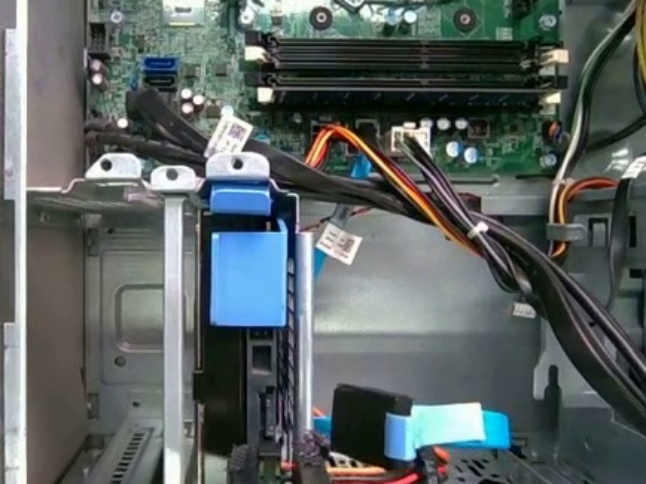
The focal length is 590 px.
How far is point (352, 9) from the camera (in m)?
0.30
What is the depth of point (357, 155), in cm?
27.0
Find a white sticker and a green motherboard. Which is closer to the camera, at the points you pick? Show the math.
White sticker: pixel (335, 242), depth ≈ 26.6 cm
Green motherboard: pixel (160, 2), depth ≈ 30.1 cm
Comparison: 26.6 < 30.1
Closer: white sticker
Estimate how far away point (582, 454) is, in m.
0.29
